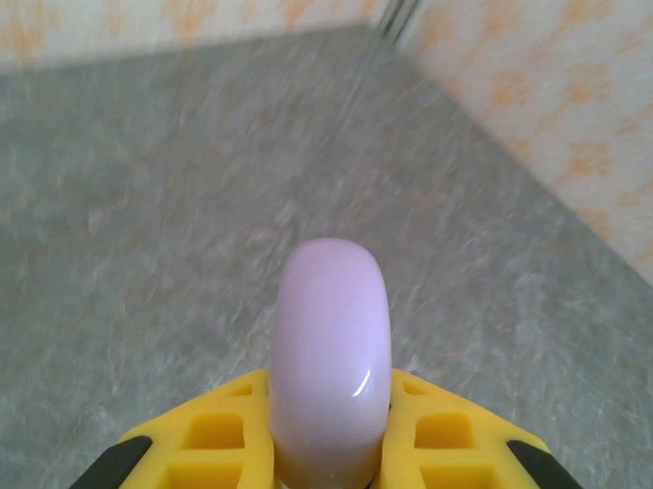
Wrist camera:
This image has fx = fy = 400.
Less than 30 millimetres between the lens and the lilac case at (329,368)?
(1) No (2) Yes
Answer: (1)
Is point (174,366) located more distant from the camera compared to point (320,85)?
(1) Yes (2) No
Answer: (2)
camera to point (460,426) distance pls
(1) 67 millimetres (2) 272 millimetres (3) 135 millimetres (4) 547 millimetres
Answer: (1)
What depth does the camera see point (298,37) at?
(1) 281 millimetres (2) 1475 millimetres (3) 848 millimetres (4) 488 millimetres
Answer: (4)
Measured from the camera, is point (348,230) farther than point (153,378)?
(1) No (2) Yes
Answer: (2)
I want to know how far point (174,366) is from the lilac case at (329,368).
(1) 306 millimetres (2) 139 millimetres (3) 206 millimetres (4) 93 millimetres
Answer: (3)
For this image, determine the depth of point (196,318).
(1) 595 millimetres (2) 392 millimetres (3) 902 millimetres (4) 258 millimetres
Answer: (4)
